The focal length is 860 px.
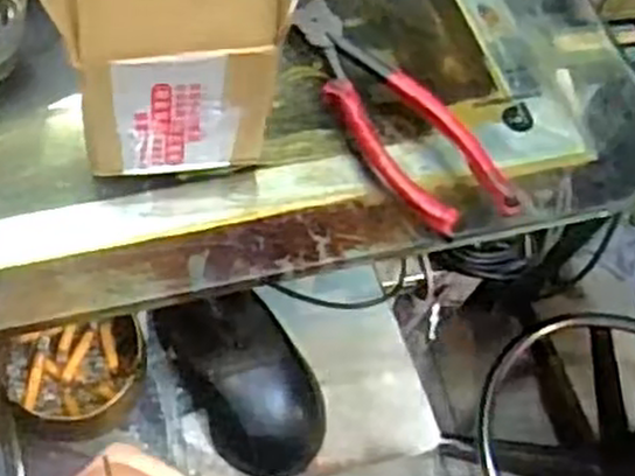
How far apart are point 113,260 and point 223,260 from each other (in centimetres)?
4.9

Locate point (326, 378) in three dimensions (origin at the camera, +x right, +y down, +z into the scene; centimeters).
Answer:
(0.1, 7.7, 50.5)

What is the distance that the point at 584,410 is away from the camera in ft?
3.75

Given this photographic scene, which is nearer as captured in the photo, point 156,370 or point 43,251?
point 43,251

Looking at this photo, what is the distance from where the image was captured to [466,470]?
116.3 centimetres

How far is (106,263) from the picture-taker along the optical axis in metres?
0.38

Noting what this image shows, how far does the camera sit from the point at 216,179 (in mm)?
414

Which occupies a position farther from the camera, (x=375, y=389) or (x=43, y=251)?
(x=375, y=389)

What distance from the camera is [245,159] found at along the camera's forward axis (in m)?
0.40

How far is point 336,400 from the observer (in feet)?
1.64

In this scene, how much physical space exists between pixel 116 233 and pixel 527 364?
0.91m

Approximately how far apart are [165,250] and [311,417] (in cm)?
14.0

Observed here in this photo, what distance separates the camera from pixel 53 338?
1.533 feet

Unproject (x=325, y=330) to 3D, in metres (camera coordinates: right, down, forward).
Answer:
(0.000, 0.052, 0.515)

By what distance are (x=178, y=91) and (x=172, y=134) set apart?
0.03 meters

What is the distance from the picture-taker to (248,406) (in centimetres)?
45.9

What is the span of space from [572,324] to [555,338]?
0.05 meters

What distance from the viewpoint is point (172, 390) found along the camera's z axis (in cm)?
47.6

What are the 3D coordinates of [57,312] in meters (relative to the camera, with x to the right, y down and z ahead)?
(-0.114, 0.033, 0.367)

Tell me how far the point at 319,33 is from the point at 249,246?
4.70 inches
